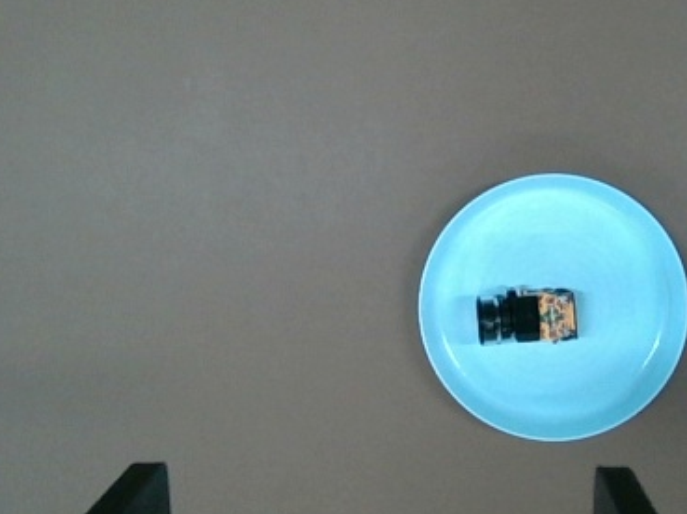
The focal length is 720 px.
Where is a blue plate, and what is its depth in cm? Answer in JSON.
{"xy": [572, 233], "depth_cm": 50.9}
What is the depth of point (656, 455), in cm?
51.6
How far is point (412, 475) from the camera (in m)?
0.531
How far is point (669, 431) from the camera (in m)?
0.515
